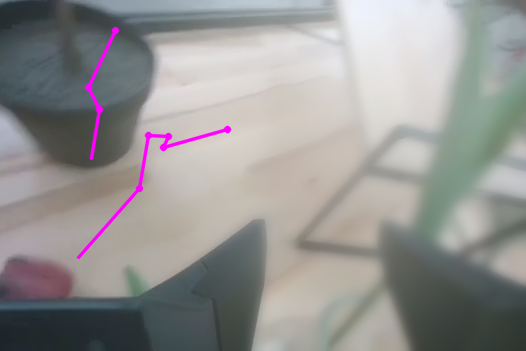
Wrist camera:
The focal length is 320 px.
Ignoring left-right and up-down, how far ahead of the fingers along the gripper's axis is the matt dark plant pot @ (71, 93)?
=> Approximately 14.1cm.
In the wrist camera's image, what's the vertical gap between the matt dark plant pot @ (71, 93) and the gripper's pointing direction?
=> About 3.6cm up.
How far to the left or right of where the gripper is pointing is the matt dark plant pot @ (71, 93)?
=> For the matt dark plant pot @ (71, 93): 17.6cm to the left.
